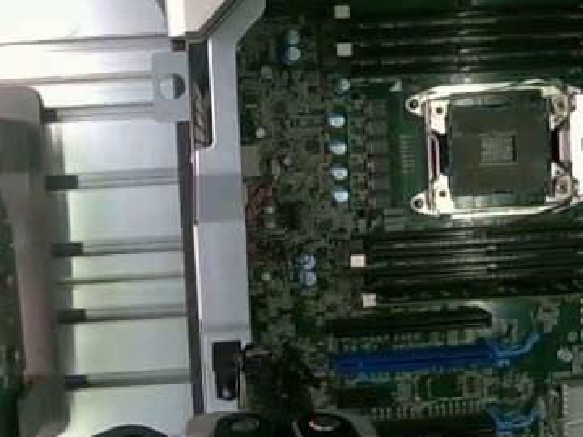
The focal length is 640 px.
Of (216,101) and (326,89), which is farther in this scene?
(326,89)

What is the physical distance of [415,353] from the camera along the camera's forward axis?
14.63 inches

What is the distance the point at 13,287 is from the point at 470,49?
0.285m

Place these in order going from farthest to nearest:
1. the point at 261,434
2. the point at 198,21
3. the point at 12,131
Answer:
the point at 12,131 > the point at 198,21 > the point at 261,434

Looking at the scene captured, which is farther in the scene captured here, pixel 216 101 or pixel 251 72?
pixel 251 72

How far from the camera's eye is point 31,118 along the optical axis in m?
0.355

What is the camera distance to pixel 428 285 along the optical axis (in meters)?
0.368

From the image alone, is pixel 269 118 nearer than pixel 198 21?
No

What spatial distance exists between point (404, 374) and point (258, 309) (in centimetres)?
9.2

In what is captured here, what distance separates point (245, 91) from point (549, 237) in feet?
0.626

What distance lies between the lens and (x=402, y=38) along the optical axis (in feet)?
1.162

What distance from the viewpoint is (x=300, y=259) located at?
1.169 feet

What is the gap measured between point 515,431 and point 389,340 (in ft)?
0.296

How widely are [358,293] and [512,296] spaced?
0.087 metres

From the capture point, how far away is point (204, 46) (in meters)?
0.218

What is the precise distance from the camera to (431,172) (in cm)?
36.3

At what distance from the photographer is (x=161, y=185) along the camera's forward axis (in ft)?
1.212

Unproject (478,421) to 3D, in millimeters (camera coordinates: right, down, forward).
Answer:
(106, 116, 379)

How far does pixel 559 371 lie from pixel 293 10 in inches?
10.08

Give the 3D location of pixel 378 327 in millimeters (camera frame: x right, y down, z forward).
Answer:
(48, 61, 368)

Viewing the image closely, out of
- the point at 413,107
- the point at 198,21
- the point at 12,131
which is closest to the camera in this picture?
the point at 198,21

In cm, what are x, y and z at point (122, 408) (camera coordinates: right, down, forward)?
(-10.1, 11.3, 37.9)

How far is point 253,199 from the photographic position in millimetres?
354
